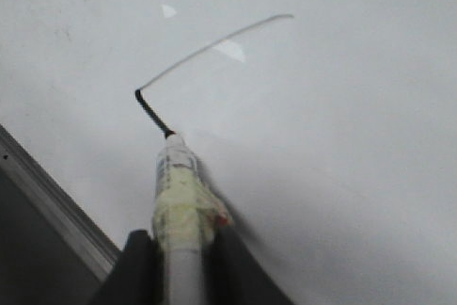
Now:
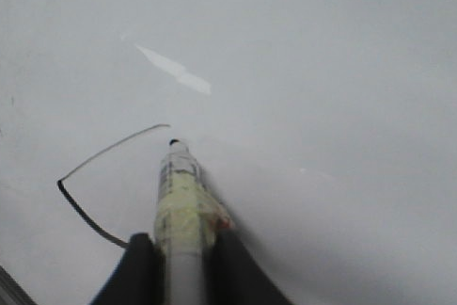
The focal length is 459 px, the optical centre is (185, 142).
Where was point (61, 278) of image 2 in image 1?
[133, 202]
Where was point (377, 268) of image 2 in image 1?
out of view
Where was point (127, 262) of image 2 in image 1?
on the gripper
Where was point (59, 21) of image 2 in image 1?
out of view
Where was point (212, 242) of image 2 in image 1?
on the gripper
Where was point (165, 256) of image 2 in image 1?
on the gripper
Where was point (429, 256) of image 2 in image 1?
out of view
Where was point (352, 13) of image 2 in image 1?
out of view
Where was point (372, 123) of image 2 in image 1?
out of view
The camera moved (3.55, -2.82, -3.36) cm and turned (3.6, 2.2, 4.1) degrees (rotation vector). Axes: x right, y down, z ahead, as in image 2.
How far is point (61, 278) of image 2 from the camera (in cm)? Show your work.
Match in image 1: (133, 202)
Lens distortion: small
Without the rotation = (133, 202) rotated by (-3.6, -2.2, -4.1) degrees = (120, 236)
Parallax in x = 120 - 61 = 59 px
Pixels from centre = 120 - 185 = -65 px
Depth = (focal length * move right - pixels from centre * move ahead) / parallax = (459 * 3.55 - (-65) * (-3.36)) / 59 = (1629.45 - 218.4) / 59 = 1411.05 / 59 = 23.9 cm
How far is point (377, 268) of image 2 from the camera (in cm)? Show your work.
Match in image 1: out of view, so can't triangulate
Estimated depth ≈ 16.0 cm
